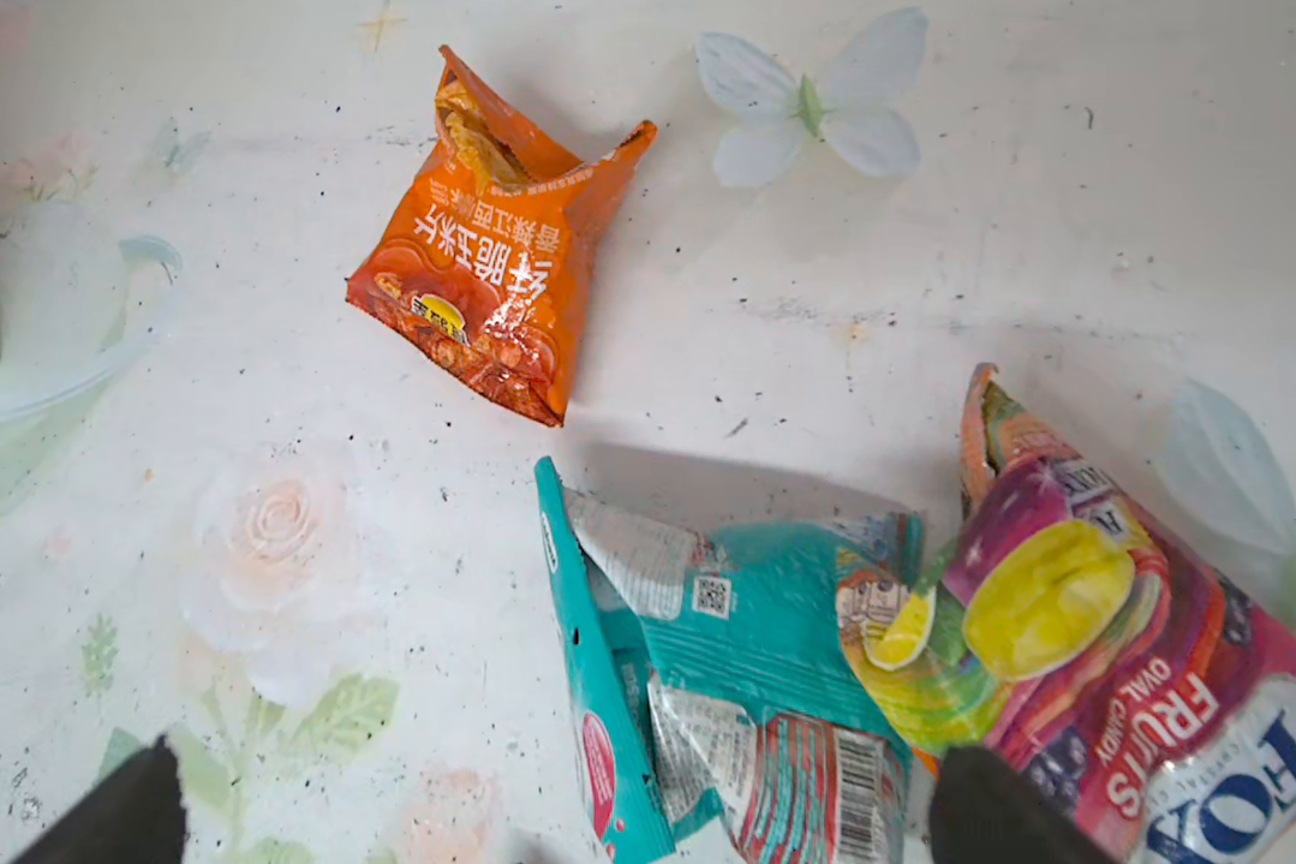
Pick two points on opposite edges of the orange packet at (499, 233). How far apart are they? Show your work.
True size ≈ 11.4 cm
Edge pixels: (448, 372), (538, 127)
Apparent size = √((538 - 448)² + (372 - 127)²) = 261 px
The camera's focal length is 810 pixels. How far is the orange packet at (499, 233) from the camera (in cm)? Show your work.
Depth = focal length · true size / apparent size = 810 · 11.4 / 261 = 35.4 cm
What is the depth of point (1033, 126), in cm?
33.7
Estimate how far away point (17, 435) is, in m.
0.460
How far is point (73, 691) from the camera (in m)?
0.395
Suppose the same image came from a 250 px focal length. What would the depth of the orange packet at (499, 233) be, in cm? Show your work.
Depth = focal length · true size / apparent size = 250 · 11.4 / 261 = 10.9 cm
